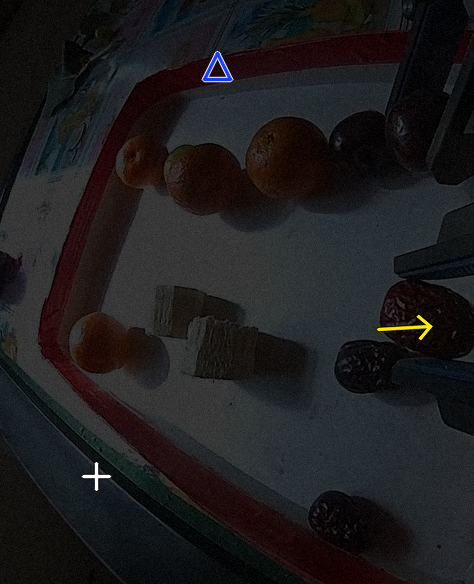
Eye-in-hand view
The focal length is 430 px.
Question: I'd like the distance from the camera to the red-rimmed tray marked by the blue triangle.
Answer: About 23.3 cm

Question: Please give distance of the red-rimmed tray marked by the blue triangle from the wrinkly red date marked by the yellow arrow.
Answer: About 20.4 cm

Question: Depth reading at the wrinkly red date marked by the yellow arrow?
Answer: About 10.8 cm

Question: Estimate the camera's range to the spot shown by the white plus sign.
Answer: About 24.4 cm

